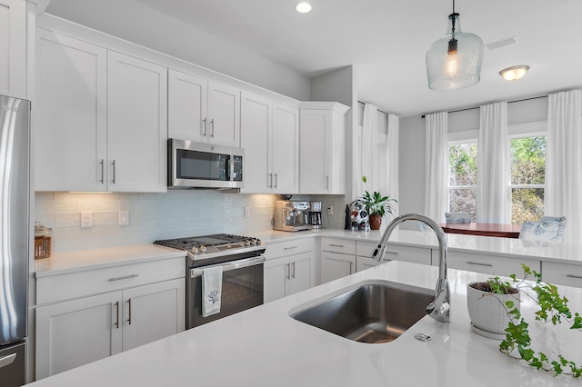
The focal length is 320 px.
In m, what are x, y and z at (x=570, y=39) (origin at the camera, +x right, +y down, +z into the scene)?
(2.80, -1.54, 3.24)

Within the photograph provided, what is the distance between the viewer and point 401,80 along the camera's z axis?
444 cm

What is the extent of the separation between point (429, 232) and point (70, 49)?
3.72 metres

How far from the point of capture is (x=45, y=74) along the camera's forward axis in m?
1.97

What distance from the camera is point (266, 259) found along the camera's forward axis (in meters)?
2.96

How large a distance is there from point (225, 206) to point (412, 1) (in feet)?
8.10

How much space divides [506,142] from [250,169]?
4385mm

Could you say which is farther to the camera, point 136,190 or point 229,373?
point 136,190

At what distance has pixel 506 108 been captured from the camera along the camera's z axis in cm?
521

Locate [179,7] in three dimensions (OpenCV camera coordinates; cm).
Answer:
(-95, -159, 278)

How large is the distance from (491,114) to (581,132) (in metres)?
1.18

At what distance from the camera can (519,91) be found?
4781 mm

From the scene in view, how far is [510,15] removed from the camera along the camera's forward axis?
2834 mm

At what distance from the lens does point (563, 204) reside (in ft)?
15.3

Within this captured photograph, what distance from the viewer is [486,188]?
5.36 metres

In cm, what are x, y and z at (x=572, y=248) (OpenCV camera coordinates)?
(220, 43, 253)

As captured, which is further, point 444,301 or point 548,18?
point 548,18

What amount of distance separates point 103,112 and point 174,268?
3.86 feet

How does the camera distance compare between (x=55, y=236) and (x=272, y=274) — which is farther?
(x=272, y=274)

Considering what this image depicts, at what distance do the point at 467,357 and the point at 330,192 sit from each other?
2955mm

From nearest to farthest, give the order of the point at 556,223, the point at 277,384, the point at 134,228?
the point at 277,384 < the point at 134,228 < the point at 556,223

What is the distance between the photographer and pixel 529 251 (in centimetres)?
243

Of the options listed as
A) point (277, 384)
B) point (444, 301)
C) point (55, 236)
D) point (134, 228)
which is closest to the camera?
point (277, 384)
